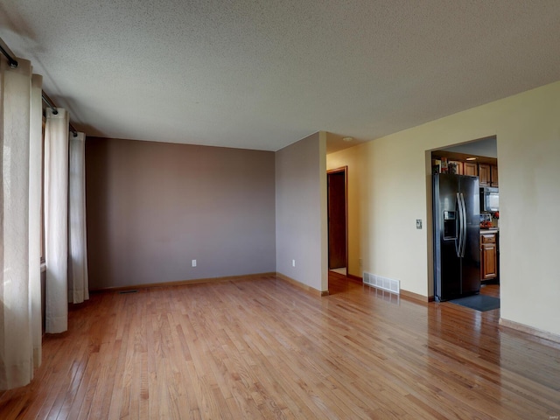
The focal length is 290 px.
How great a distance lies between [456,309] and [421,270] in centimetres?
64

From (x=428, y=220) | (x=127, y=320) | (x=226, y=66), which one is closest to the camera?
(x=226, y=66)

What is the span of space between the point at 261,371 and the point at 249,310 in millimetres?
1509

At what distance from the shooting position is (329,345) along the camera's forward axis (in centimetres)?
279

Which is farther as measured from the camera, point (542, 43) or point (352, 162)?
point (352, 162)

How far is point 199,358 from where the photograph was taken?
2.57m

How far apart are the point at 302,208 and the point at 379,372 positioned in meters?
3.01

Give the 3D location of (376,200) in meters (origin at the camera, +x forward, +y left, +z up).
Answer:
(5.01, -1.66, 0.16)

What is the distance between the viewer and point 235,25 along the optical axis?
6.36 ft

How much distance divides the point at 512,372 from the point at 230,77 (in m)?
3.38

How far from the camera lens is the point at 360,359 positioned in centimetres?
252

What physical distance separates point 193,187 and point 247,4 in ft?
13.1

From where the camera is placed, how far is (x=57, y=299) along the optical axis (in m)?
3.05

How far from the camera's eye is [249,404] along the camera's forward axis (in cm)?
194

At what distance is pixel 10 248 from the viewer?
6.72 ft

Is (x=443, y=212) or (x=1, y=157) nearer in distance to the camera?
(x=1, y=157)

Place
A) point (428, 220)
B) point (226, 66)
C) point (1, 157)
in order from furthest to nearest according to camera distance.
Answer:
point (428, 220) > point (226, 66) > point (1, 157)

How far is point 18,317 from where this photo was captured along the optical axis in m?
2.08

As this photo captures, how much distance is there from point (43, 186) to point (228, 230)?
9.73 ft

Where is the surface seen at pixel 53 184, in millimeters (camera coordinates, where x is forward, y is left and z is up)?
(3088, 2397, 274)

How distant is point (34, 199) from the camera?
235 cm

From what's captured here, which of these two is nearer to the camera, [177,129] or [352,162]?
[177,129]

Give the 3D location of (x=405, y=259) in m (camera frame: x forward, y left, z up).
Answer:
(4.47, -1.93, -0.76)
